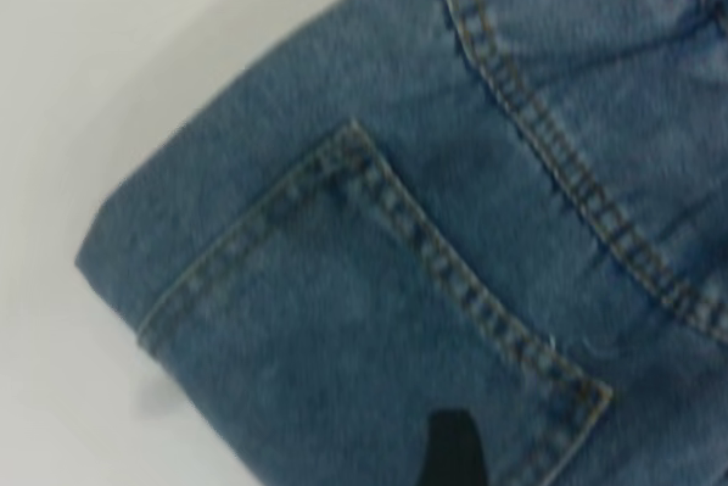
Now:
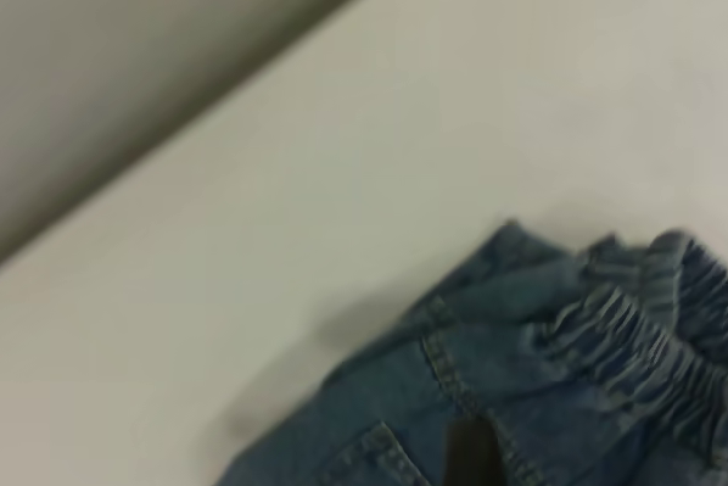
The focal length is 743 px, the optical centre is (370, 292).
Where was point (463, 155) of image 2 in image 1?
out of view
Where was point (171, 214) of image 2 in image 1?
out of view
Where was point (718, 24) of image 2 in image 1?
out of view
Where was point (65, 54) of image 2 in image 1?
out of view
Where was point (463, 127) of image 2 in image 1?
out of view
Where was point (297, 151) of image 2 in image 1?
out of view
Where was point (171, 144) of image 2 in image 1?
out of view
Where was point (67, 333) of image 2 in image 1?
out of view
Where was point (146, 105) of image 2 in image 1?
out of view
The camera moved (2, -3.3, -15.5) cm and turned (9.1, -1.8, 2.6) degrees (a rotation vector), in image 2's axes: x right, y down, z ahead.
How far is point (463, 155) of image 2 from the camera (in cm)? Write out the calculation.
In image 1: out of view, so can't triangulate
Depth ≈ 47.8 cm
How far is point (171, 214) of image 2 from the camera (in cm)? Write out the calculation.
In image 1: out of view, so can't triangulate
Depth ≈ 46.9 cm
